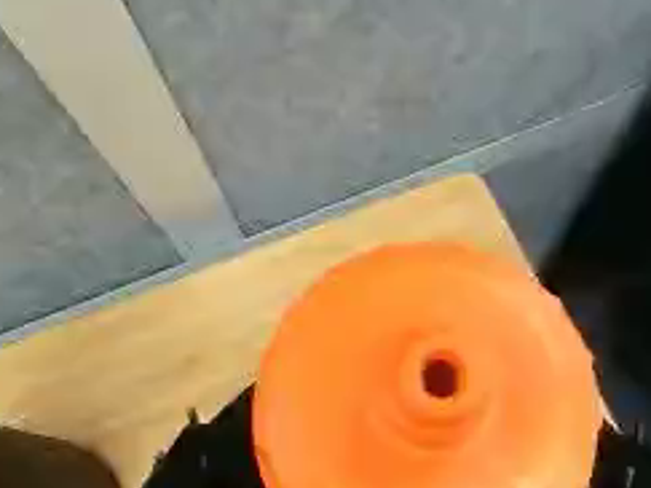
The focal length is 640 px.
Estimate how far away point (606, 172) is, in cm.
60.2
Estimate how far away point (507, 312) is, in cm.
12.0
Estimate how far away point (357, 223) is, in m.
0.394
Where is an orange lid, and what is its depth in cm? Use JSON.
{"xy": [427, 408], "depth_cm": 10.3}
